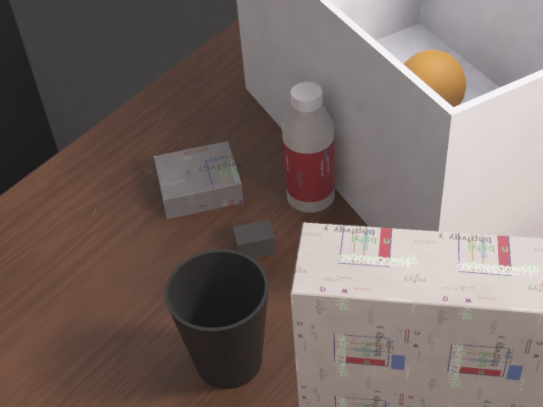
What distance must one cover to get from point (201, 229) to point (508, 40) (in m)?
0.41

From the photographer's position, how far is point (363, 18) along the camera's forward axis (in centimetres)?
105.7

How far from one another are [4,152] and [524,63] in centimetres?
145.4

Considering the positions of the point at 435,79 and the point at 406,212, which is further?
the point at 435,79

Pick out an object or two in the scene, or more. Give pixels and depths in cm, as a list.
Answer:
- bottle (309, 150): 82.5 cm
- cup (221, 303): 75.5 cm

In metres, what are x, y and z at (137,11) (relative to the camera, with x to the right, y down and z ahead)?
(-0.456, -0.651, 2.875)

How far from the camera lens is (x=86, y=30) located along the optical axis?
2815 mm

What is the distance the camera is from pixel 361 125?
0.79m

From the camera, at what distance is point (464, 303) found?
0.48 meters

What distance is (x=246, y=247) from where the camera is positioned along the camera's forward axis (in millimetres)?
834

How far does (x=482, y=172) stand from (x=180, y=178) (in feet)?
1.07

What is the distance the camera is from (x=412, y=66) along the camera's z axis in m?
0.93

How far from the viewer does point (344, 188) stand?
2.913ft

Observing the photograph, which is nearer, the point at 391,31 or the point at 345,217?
the point at 345,217

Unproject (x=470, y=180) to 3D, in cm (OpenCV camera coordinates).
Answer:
(16.7, -2.0, 71.1)

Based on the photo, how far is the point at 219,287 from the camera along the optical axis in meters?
0.74

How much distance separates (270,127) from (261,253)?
0.651ft

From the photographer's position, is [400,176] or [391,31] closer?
[400,176]
